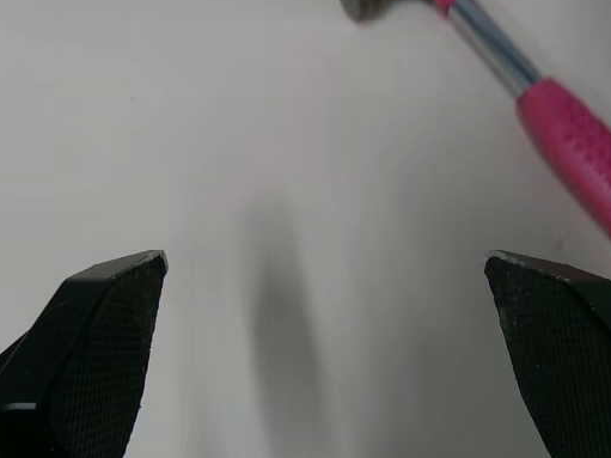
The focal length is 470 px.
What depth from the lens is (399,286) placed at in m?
0.143

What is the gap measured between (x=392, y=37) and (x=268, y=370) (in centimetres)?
12.5

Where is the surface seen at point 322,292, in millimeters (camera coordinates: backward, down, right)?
(-144, 19, 5)

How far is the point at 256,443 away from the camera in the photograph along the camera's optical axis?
0.426 ft

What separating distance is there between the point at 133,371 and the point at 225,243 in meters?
0.073

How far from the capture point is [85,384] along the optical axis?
0.062 meters

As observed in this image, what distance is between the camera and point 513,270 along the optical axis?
0.092 metres

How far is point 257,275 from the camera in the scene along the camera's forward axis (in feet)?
0.480

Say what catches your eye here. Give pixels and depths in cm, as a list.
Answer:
- hammer [545, 87]: 15.7 cm

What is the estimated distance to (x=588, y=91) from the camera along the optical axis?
0.543ft

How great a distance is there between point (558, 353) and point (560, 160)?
0.095 m

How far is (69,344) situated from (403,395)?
98 millimetres

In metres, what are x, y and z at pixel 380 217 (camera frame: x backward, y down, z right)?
(-0.151, -0.004, 0.024)

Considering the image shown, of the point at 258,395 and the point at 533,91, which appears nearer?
the point at 258,395

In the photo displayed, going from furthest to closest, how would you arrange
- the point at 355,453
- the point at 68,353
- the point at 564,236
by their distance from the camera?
the point at 564,236 > the point at 355,453 > the point at 68,353

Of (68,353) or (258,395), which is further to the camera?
(258,395)

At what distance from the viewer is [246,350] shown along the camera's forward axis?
0.454 feet

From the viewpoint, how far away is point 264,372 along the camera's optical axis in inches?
5.36
